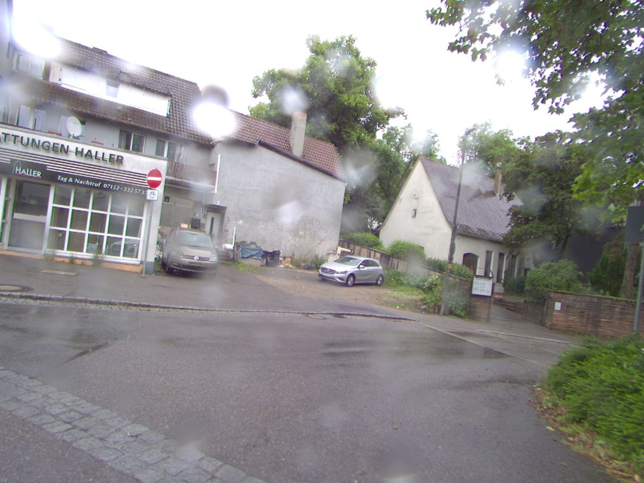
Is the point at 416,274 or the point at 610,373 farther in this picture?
the point at 416,274

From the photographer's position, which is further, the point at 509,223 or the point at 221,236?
the point at 509,223

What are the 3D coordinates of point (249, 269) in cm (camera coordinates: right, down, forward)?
(-384, 144, 2081)

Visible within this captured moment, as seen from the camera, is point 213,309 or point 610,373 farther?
point 213,309

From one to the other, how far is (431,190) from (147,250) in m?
24.4

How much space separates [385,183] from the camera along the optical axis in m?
65.9

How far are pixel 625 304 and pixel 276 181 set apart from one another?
2063 centimetres

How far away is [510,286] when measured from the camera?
3219 centimetres

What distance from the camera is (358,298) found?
664 inches

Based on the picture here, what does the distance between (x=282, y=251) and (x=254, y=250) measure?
12.9ft

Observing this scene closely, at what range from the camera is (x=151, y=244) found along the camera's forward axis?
13456mm

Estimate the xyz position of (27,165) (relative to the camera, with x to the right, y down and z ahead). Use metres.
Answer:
(-8.62, -2.14, 11.56)

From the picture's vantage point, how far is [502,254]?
3243 cm

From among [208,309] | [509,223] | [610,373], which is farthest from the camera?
[509,223]

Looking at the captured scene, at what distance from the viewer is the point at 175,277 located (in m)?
14.0

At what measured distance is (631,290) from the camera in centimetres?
2206

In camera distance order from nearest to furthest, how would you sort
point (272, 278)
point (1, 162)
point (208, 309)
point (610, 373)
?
1. point (610, 373)
2. point (208, 309)
3. point (1, 162)
4. point (272, 278)

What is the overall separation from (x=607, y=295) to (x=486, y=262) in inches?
326

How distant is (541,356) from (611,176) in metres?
6.44

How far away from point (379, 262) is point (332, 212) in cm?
736

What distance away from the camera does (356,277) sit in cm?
1983

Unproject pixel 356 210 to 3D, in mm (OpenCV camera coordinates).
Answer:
(4385, -3765, 50897)

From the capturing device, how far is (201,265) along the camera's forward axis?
14195 millimetres
